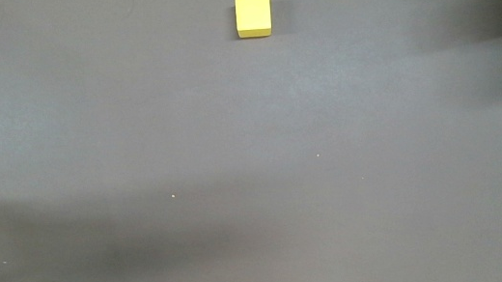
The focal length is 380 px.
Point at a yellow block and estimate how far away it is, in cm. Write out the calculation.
Pixel: (253, 9)
Opposite edges: (235, 16), (270, 14)
Apparent span = sqrt((270 - 235)**2 + (16 - 14)**2) = 35 px
True span ~ 5.0 cm
Depth = focal length * true span / apparent span = 380 * 5.0 / 35 = 54.3 cm
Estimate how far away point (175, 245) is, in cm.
62.8
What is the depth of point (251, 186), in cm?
61.2
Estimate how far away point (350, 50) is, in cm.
58.1
